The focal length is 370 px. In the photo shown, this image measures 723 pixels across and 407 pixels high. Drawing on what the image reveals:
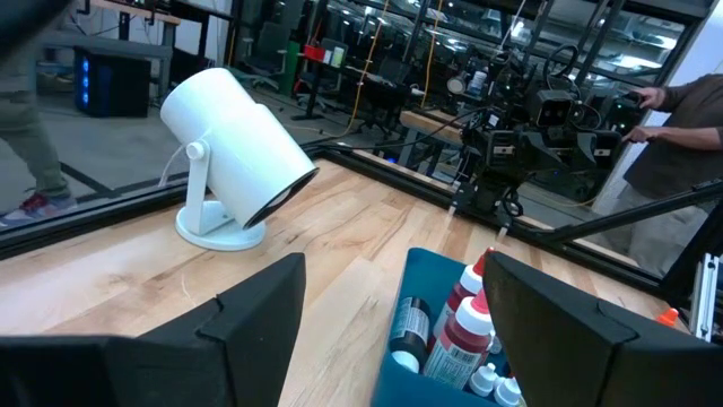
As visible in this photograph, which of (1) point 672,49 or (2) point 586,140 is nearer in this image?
(2) point 586,140

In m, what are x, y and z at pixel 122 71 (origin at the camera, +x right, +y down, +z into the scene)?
(-2.156, -1.211, 3.232)

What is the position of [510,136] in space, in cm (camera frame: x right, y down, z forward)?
(22.4, -11.0, 56.1)

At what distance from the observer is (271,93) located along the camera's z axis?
4258 mm

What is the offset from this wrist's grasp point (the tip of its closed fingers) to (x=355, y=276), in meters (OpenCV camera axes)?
(-0.021, 0.065, 0.340)

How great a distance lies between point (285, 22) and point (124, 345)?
455.8cm

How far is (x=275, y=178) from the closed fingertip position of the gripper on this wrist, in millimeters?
287

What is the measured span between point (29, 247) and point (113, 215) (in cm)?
8.2

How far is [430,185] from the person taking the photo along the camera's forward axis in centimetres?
84.8

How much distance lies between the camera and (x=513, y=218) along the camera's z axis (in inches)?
29.79

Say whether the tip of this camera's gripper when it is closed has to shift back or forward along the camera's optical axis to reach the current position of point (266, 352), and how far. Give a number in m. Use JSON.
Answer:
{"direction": "back", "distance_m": 0.033}

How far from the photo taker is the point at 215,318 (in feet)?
0.22

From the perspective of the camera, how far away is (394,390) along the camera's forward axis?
260 mm

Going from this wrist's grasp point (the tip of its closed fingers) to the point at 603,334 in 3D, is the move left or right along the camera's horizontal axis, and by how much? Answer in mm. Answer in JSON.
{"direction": "right", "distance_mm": 30}

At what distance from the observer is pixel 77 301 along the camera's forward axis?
0.963ft

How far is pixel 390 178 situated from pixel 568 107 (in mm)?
383

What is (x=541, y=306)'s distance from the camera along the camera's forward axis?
76 mm

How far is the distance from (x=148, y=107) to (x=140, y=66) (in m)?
0.51

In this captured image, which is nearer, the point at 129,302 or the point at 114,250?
the point at 129,302

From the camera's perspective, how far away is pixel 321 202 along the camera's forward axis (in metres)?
0.62

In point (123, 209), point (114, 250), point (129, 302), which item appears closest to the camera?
point (129, 302)

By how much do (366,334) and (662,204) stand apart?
0.63 m

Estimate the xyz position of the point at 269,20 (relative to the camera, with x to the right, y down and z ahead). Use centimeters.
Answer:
(-105.6, -208.2, 405.8)

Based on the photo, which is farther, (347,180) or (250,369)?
(347,180)

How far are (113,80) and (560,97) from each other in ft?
12.43

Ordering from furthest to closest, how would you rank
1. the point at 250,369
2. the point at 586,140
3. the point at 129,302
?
the point at 586,140 > the point at 129,302 > the point at 250,369

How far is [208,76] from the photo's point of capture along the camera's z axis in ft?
1.25
